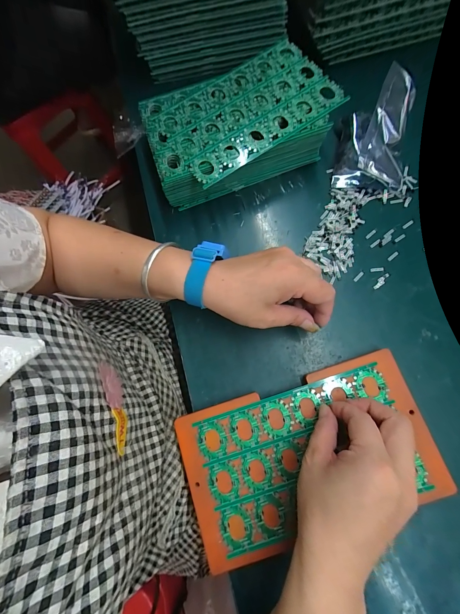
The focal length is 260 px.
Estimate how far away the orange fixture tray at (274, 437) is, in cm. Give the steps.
Edges: (191, 497), (423, 419)
True size ≈ 24.3 cm
Apparent size = sqrt((423 - 191)^2 + (497 - 419)^2) = 245 px
Depth = focal length * true size / apparent size = 260 * 24.3 / 245 = 25.8 cm
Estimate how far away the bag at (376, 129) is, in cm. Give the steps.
Edges: (393, 61), (380, 189)
True size ≈ 15.9 cm
Apparent size = sqrt((393 - 380)^2 + (189 - 61)^2) = 129 px
Depth = focal length * true size / apparent size = 260 * 15.9 / 129 = 32.0 cm
